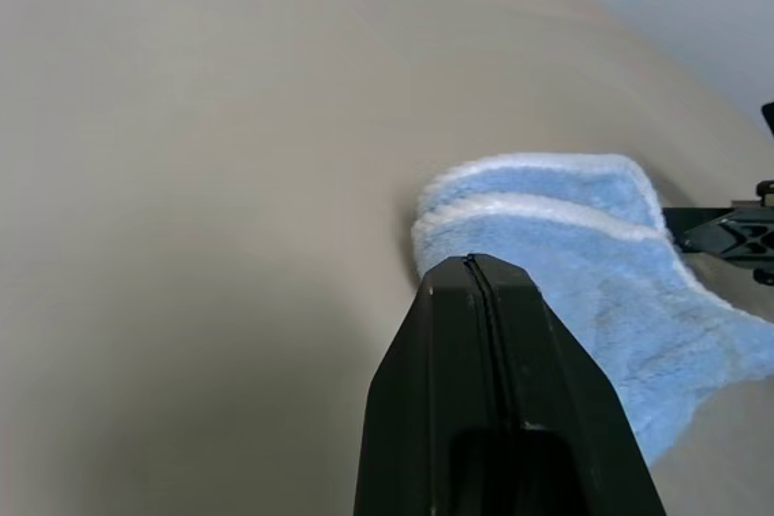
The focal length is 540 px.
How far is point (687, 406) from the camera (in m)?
0.19
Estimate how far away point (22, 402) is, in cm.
12.2
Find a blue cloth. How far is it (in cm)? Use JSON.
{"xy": [576, 219], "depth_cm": 20.8}
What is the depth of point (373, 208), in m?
0.22
